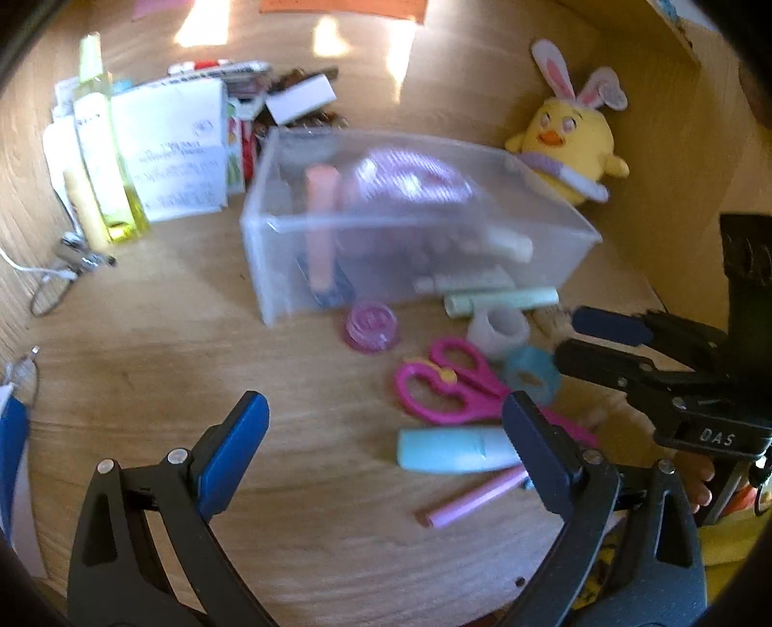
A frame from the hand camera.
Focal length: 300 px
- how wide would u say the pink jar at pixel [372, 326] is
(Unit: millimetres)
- Probably around 33 millimetres.
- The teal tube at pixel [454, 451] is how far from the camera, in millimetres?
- Maybe 133 millimetres.
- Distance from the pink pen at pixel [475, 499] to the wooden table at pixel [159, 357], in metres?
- 0.202 metres or so.
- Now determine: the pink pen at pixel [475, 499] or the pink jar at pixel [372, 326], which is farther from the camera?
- The pink jar lies farther out.
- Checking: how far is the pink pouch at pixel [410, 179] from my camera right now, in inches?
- It's 5.2 inches away.
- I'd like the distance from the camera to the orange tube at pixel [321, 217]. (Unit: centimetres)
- Roughly 13.1 centimetres from the viewpoint.
